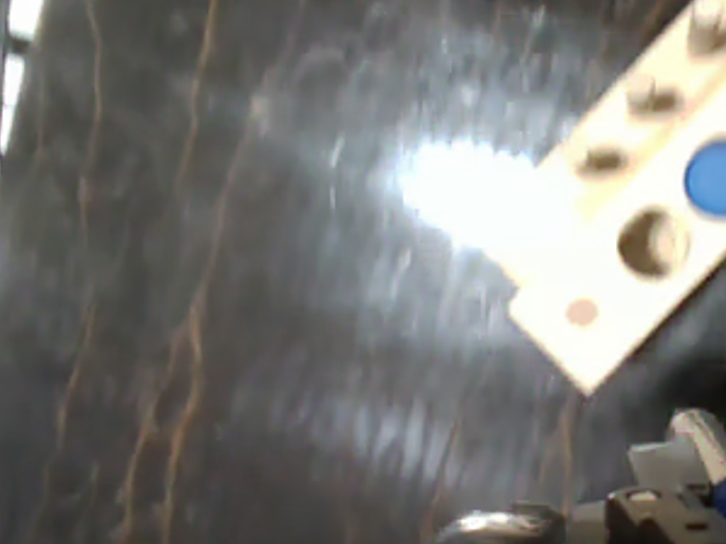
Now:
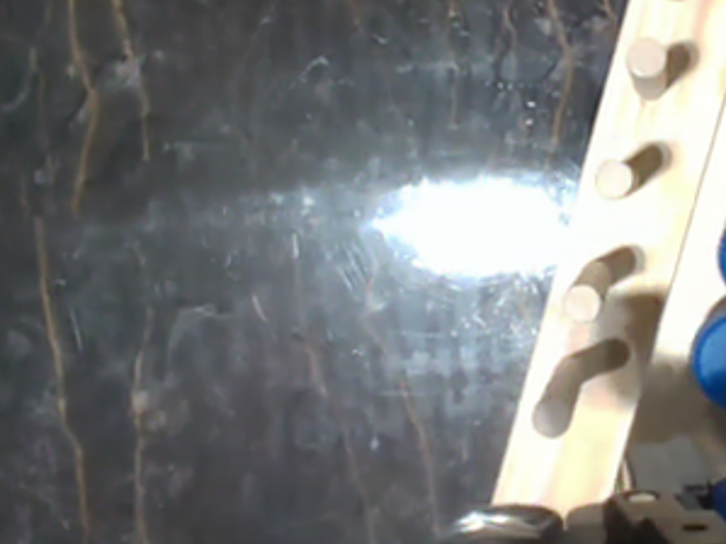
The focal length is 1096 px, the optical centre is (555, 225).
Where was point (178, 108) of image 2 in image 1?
out of view
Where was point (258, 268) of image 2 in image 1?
[389, 31]
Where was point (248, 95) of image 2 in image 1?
out of view
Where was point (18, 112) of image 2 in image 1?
out of view
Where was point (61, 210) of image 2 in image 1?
out of view
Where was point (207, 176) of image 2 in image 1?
out of view
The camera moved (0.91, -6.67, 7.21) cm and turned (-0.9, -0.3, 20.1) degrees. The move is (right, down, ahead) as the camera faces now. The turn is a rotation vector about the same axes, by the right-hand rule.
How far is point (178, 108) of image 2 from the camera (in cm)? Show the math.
Match in image 1: out of view, so can't triangulate
Estimated depth ≈ 33.6 cm
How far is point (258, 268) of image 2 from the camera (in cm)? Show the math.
Match in image 1: (389, 31)
Lens distortion: small
Corrected for the turn = (389, 31) rotated by (0.9, 0.3, -20.1) degrees = (335, 82)
Disparity in y = 82 - 268 = -186 px
Pixels from centre = 82 - 225 = -143 px
Depth = (focal length × move down - pixels from centre × move ahead) / disparity = (1096 × (-6.67) - (-143) × 7.21) / (-186) = (-7310.32 - (-1031.03)) / (-186) = -6279.29 / (-186) = 33.8 cm
